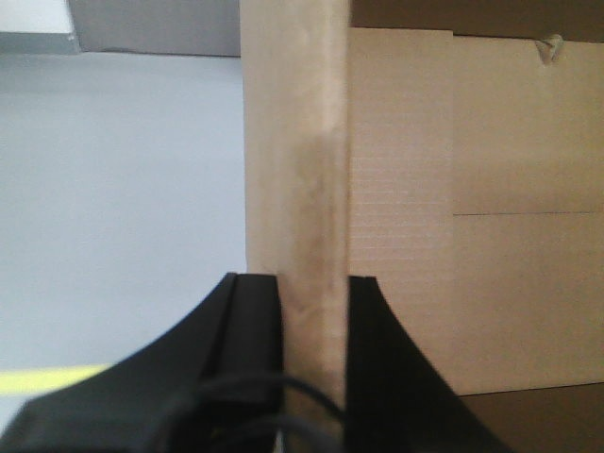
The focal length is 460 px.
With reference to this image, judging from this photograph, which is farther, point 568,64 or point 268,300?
point 568,64

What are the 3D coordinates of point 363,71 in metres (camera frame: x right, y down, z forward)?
(0.051, -0.092, 0.322)

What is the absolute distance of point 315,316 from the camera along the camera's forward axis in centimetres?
8.4

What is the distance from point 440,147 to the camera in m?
0.331

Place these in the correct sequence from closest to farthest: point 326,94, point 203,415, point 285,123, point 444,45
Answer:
point 203,415 < point 326,94 < point 285,123 < point 444,45

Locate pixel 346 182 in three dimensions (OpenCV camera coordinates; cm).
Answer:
(1.0, -0.4, 8.6)

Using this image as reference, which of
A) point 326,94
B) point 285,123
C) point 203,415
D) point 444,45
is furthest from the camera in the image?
point 444,45

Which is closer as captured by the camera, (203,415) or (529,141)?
(203,415)

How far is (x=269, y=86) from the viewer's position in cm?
13.8

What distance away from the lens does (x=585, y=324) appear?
350mm

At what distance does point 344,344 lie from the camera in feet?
0.268

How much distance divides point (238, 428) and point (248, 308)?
2.9 cm

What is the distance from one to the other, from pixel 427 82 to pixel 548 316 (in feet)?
0.636

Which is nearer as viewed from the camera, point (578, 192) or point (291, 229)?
point (291, 229)

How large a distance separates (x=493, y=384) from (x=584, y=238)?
0.131 m

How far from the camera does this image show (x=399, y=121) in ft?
1.065

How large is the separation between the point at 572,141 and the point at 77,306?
1.256 metres

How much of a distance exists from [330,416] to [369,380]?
0.035 feet

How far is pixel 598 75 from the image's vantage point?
35.7 centimetres

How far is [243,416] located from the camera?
72 millimetres

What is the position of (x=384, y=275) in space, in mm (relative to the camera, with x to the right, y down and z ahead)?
(65, 49, 320)

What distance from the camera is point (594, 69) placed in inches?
14.07

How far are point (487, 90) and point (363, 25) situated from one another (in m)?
0.103
